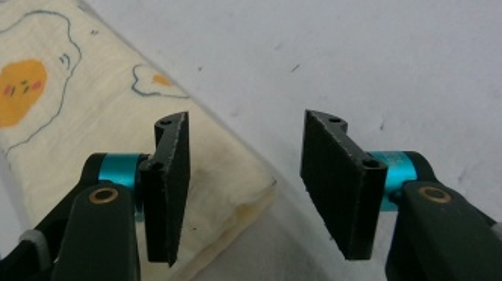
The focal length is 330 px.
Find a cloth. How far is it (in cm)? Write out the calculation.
Location: (76, 97)
Edge pixels: (14, 173), (130, 47)
Apparent span = sqrt((130 - 14)^2 + (173 - 47)^2) = 171 px
Actual span ≈ 7.8 cm
Depth = focal length * actual span / apparent span = 330 * 7.8 / 171 = 15.1 cm
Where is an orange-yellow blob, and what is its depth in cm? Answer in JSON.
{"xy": [14, 92], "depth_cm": 17.3}
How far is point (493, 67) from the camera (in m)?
0.12
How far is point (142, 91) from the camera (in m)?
0.14
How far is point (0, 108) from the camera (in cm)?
17.0
